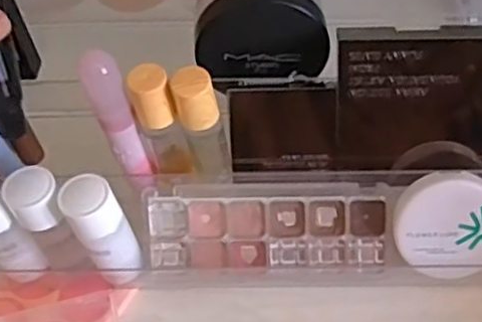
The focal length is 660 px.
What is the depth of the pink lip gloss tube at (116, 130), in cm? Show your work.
Endpoints: (89, 50), (150, 191)
True size ≈ 7.3 cm
Size in the image = sqrt((150 - 89)^2 + (191 - 50)^2) = 154 px
Distance = focal length * true size / size in the image = 660 * 7.3 / 154 = 31.3 cm
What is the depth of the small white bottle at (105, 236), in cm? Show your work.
Endpoints: (74, 177), (129, 282)
True size ≈ 6.0 cm
Size in the image = sqrt((129 - 74)^2 + (282 - 177)^2) = 119 px
Distance = focal length * true size / size in the image = 660 * 6.0 / 119 = 33.3 cm
